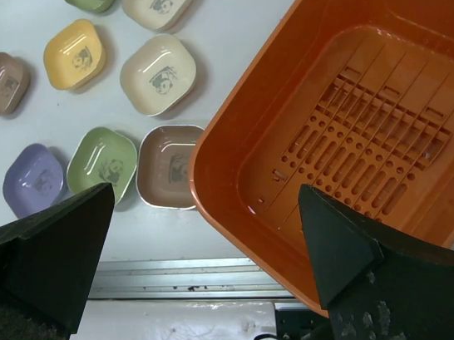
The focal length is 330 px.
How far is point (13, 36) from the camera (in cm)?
81.3
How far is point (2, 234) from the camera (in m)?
0.087
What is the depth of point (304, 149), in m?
0.514
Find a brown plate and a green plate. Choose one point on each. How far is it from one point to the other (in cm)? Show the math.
Brown plate: at (165, 148), depth ≈ 60.6 cm
Green plate: at (105, 158), depth ≈ 64.8 cm
Difference across the image ≈ 12.9 cm
Depth difference = 64.8 − 60.6 = 4.2 cm
Distance = √(difference across the image² + depth difference²) = √(12.9² + 4.2²) = 13.6 cm
